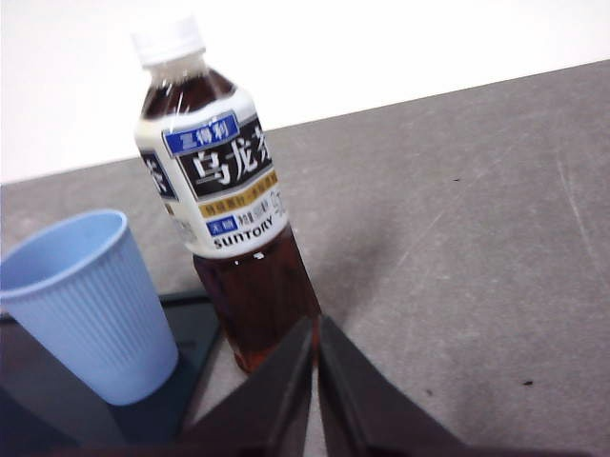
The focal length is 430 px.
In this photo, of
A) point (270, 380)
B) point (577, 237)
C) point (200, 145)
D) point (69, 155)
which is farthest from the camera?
point (69, 155)

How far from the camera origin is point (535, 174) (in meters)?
0.403

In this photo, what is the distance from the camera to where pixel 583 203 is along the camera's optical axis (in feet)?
1.142

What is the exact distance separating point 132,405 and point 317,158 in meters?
0.374

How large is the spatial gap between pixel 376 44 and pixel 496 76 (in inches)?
7.21

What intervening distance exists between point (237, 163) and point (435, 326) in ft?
0.556

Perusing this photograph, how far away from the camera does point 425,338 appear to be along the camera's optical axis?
0.273 metres

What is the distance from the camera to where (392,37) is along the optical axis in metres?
0.616

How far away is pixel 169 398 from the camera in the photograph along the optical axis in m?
0.276

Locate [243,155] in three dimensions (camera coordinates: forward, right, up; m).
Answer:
(0.197, -0.032, 0.033)

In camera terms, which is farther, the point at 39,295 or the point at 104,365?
the point at 104,365

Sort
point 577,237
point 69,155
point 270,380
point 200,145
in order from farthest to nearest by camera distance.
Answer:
point 69,155
point 577,237
point 200,145
point 270,380

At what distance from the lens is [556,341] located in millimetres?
247

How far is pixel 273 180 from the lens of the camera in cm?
21.6

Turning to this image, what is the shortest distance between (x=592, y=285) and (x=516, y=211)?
9.9 cm

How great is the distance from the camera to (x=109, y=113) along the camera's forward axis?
0.714 m

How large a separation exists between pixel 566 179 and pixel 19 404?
471 millimetres

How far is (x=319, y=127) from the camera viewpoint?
0.670 meters

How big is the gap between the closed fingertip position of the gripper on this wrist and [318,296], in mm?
210

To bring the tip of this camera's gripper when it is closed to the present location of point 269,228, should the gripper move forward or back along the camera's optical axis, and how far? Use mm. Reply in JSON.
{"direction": "forward", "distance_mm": 93}

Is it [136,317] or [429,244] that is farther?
[429,244]

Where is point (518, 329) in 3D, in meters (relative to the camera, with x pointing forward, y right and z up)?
(0.261, 0.124, -0.062)

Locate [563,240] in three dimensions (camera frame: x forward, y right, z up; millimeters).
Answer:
(318, 184, -10)

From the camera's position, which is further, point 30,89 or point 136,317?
point 30,89

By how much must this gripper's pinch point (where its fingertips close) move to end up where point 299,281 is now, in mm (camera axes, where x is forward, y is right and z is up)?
(121, -8, -1)

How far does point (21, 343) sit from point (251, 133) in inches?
12.35

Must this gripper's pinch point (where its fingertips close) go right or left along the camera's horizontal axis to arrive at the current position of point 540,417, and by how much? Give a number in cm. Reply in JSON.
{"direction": "right", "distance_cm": 11.2}
